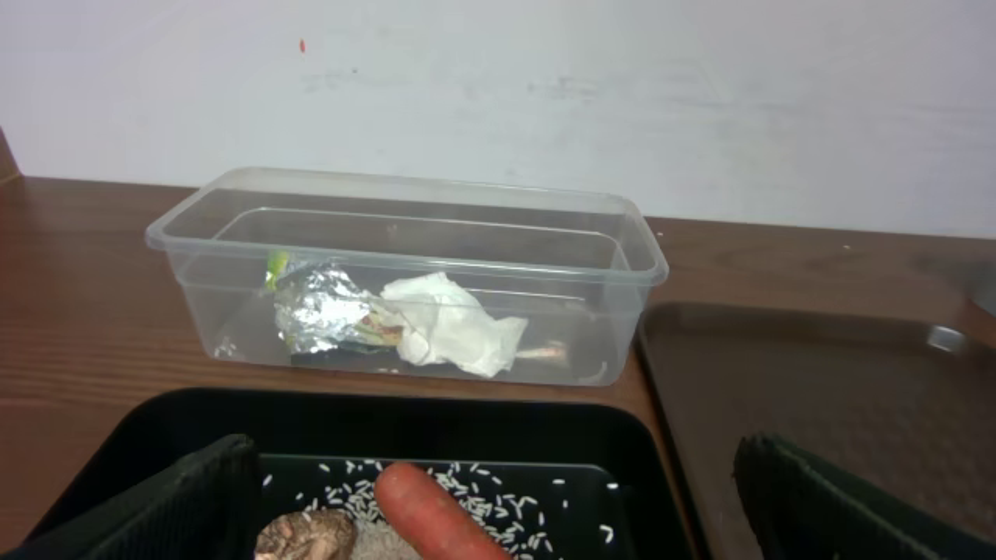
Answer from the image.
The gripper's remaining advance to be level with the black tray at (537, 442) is 14.7 centimeters.
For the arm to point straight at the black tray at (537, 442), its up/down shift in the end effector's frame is 13.7 centimeters down.
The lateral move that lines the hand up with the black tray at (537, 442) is 2.1 centimeters to the right.
